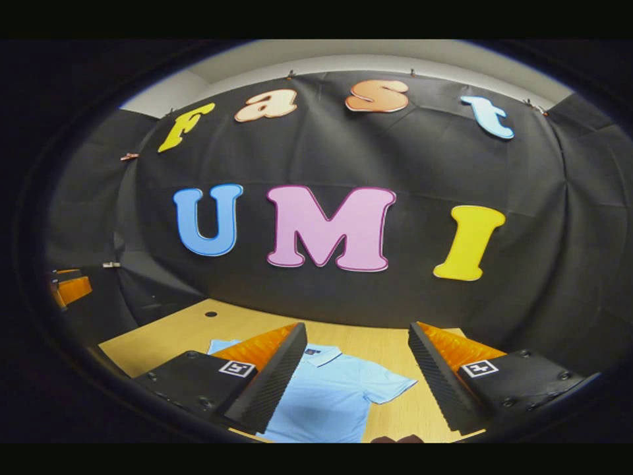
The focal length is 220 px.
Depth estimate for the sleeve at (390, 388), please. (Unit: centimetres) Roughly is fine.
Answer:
41 cm.
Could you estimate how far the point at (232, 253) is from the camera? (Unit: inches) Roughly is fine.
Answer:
29 in.
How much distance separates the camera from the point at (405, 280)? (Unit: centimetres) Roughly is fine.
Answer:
62 cm.
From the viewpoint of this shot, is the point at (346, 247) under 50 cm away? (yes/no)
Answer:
No.
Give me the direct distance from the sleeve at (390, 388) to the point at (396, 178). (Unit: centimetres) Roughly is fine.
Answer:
69 cm.
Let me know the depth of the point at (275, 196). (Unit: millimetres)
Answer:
653 mm.
